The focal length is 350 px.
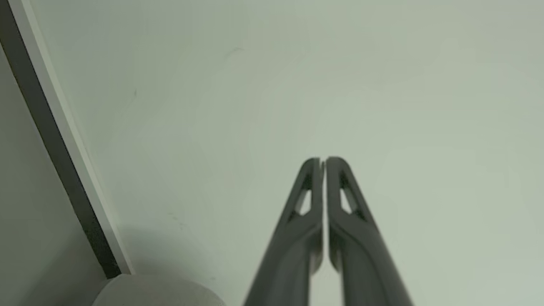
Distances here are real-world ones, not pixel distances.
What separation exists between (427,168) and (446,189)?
0.069 metres

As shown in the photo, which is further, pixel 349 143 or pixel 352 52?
pixel 349 143

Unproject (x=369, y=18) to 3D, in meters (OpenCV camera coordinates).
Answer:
(0.150, -0.207, 0.514)

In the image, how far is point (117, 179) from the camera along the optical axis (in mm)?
740

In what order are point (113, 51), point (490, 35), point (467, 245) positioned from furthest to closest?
point (467, 245), point (113, 51), point (490, 35)

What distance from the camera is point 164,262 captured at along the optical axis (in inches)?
33.99

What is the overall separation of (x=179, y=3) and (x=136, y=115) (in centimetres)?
22.0

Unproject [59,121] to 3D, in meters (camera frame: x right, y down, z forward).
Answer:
(-0.379, -0.057, 0.665)

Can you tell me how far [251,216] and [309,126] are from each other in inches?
9.78

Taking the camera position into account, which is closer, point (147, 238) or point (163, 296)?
point (163, 296)

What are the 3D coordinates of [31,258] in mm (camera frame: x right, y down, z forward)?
(-435, 191, 680)

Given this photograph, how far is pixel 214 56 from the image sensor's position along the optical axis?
0.576 m

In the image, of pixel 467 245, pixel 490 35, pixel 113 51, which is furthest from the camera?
pixel 467 245

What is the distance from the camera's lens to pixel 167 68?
0.597 metres

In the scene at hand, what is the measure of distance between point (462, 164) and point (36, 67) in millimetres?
772

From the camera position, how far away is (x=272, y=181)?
0.702 m

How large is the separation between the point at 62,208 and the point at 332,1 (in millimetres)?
662

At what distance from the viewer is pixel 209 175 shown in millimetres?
710

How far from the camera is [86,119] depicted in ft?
2.191

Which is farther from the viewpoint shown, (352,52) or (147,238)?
(147,238)

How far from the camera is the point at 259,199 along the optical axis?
73.1 cm

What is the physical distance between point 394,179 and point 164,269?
58.3 centimetres

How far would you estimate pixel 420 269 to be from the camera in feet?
2.594
